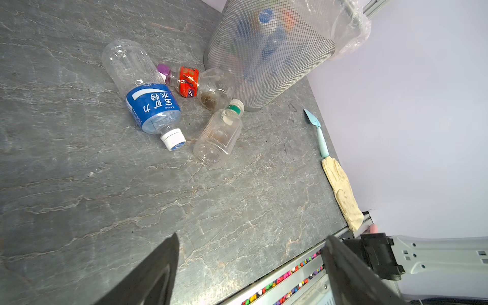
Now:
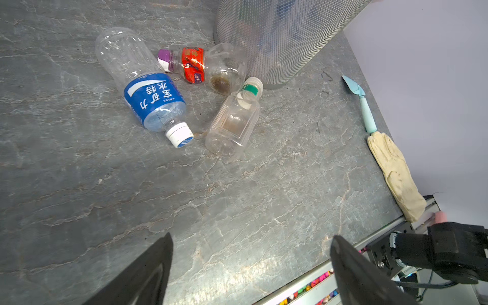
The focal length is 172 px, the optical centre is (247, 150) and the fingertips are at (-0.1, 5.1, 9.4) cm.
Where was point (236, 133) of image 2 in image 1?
[223, 143]
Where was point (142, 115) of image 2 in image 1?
[143, 118]
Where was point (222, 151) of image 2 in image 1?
[207, 157]
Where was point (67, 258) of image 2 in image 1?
[50, 247]
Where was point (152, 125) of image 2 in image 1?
[149, 128]
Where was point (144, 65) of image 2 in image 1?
[149, 76]
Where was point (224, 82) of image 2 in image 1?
[213, 100]
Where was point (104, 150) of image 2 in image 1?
[98, 145]
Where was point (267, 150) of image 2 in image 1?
[244, 162]
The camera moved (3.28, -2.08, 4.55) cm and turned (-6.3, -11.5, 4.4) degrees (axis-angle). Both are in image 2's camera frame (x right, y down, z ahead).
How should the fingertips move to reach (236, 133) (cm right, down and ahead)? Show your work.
In image 1: (223, 143)
Lens distortion: small
Corrected for the turn = (223, 143) rotated by (6.3, 11.5, -4.4) degrees = (256, 125)
Parallax in x = 256 - 236 = 20 px
Pixels from centre = 256 - 247 = 9 px
Depth = (focal length * move right - pixels from centre * move ahead) / parallax = (172 * 3.28 - 9 * 4.55) / 20 = (564.16 - 40.95) / 20 = 523.21 / 20 = 26.2 cm
Right of the camera ~ -1.7 cm
Down from the camera ~ -2.4 cm
From the fingertips = (right, down, depth) - fingertips = (-1.7, -2.4, 26.2) - (-0.1, 5.1, 9.4) = (-1.6, -7.5, 16.8) cm
Is that point where the fingertips would close? no
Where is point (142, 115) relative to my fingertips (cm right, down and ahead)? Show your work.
In image 1: (143, 118)
Lens distortion: small
Corrected for the turn = (143, 118) rotated by (6.3, 11.5, -4.4) degrees = (181, 108)
Parallax in x = 181 - 142 = 39 px
Pixels from centre = 181 - 247 = -66 px
Depth = (focal length * move right - pixels from centre * move ahead) / parallax = (172 * 3.28 - (-66) * 4.55) / 39 = (564.16 - (-300.3)) / 39 = 864.46 / 39 = 22.2 cm
Right of the camera ~ -13.5 cm
Down from the camera ~ -4.2 cm
From the fingertips = (right, down, depth) - fingertips = (-13.5, -4.2, 22.2) - (-0.1, 5.1, 9.4) = (-13.4, -9.3, 12.8) cm
Is that point where the fingertips would close? no
